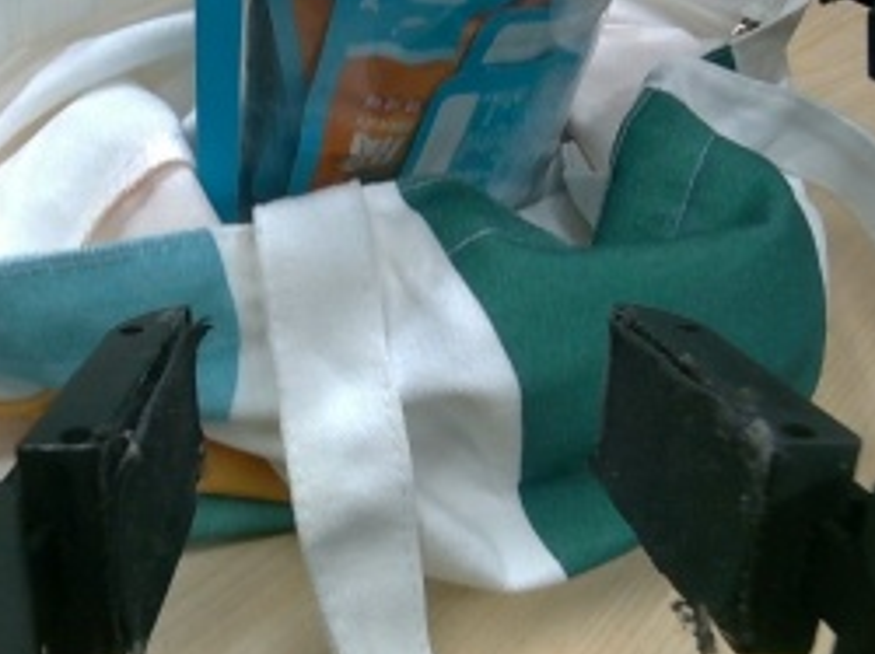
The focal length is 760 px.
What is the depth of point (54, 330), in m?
0.150
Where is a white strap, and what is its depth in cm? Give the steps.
Location: (351, 477)
Edges: (287, 470), (408, 450)
Size in pixels = sqrt((408 - 287)^2 + (470 - 450)^2) = 123 px
Actual size: about 2.3 cm
Distance from the camera = focal length * actual size / size in pixels = 760 * 2.3 / 123 = 14.2 cm
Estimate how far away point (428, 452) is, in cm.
15.6
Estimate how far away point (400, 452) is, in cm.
14.6
